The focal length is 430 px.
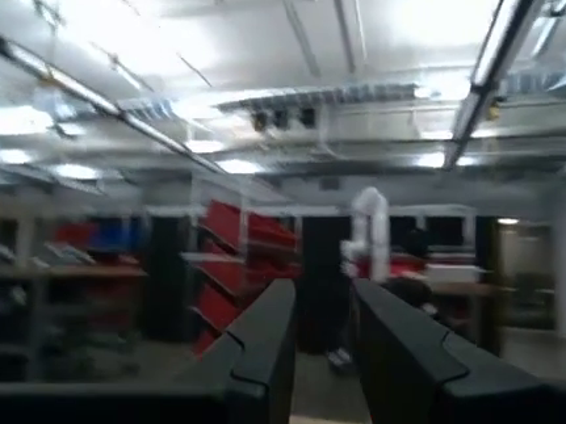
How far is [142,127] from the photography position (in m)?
3.923

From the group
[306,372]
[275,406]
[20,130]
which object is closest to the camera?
[275,406]

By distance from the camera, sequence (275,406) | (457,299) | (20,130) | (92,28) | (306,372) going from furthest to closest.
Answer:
(20,130)
(306,372)
(92,28)
(457,299)
(275,406)

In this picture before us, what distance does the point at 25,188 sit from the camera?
4.660 m

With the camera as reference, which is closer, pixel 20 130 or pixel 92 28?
pixel 92 28

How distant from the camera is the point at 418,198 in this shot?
14.766 feet

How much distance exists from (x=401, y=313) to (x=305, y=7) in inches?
117.32

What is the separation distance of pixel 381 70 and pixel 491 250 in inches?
72.78

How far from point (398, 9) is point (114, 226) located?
3063mm

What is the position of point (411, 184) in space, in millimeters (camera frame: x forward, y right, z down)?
(4523, 1375, -291)

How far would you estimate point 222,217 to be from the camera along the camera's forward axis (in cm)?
274.6

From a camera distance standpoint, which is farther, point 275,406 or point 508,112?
point 508,112

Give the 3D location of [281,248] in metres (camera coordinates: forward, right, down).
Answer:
(3.178, -0.008, 0.277)

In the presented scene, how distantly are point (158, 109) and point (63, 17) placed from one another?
3.360ft

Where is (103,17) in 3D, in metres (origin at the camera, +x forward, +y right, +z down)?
(2.895, -1.207, -1.304)

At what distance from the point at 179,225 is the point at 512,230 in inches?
141.11

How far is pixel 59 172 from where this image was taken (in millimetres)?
4747

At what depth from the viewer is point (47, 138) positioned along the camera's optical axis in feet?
13.850

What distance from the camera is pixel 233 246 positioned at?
2.671m

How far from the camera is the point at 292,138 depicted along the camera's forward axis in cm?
403.5

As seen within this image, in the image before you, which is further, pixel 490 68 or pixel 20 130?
pixel 20 130

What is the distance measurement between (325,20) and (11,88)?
2619 millimetres

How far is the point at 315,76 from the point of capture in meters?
3.376
